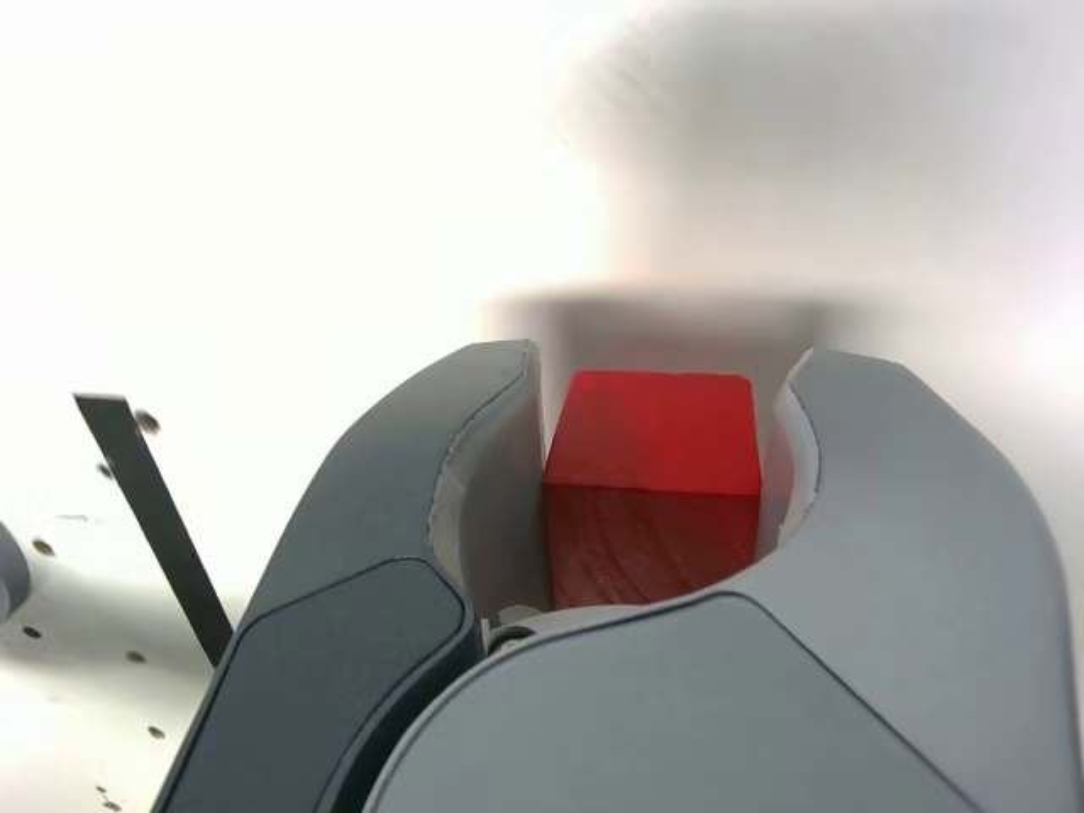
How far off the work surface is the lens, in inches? ~6.1 inches
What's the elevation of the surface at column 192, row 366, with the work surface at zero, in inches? ~0.0 inches
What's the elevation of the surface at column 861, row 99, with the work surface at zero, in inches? ~0.0 inches
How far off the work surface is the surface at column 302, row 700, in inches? ~4.9 inches
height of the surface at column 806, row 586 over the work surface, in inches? ~4.3 inches
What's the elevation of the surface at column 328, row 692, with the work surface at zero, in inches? ~4.8 inches
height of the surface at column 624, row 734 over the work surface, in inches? ~5.0 inches
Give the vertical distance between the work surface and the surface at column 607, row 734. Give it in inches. ~5.0 inches
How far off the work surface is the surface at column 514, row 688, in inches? ~4.8 inches
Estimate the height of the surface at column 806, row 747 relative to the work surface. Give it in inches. ~5.0 inches
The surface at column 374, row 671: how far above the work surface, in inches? ~4.7 inches
